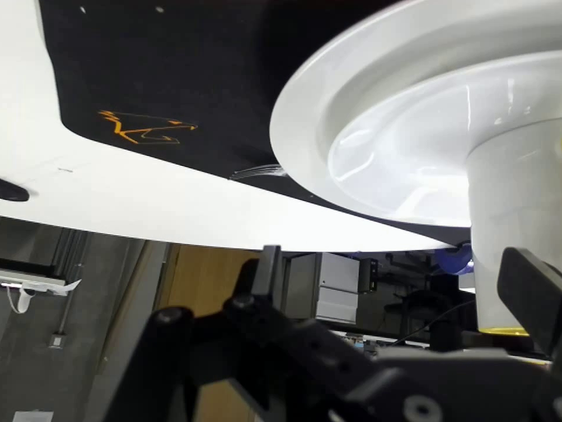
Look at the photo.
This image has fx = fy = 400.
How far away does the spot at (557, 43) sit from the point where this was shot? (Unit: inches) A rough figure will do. 5 in
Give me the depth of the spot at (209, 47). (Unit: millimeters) 191 mm
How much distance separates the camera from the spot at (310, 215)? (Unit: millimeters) 424 mm
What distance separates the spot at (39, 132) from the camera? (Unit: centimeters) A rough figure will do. 32 cm
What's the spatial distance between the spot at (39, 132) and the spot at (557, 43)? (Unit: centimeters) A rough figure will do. 34 cm
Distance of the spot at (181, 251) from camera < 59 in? no
